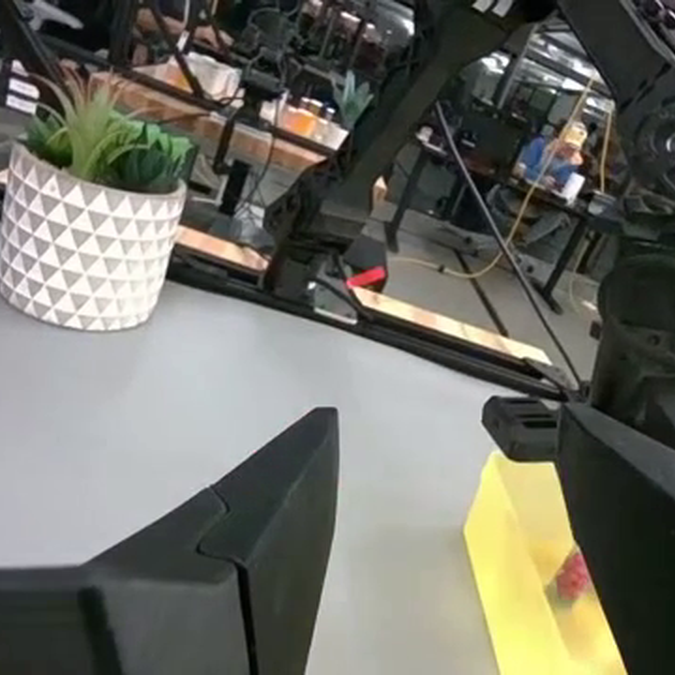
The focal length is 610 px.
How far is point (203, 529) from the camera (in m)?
0.065
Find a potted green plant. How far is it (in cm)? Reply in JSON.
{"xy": [100, 165], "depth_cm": 46.0}
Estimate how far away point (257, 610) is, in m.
0.064
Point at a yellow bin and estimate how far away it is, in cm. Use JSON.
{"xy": [554, 640], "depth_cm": 31.0}
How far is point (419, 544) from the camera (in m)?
0.420
